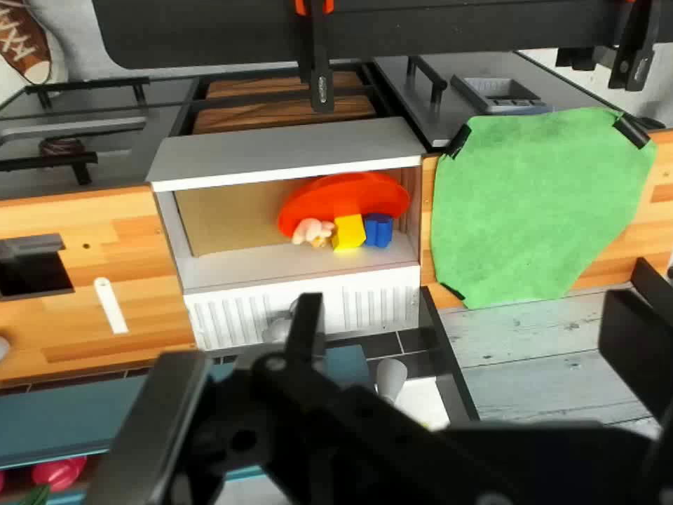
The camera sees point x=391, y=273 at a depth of 72.5 cm.
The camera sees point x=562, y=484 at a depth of 7.6 cm.
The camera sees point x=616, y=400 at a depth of 67.0 cm.
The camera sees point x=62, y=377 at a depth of 78.9 cm.
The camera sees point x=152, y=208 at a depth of 66.0 cm.
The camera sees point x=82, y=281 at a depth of 70.7 cm.
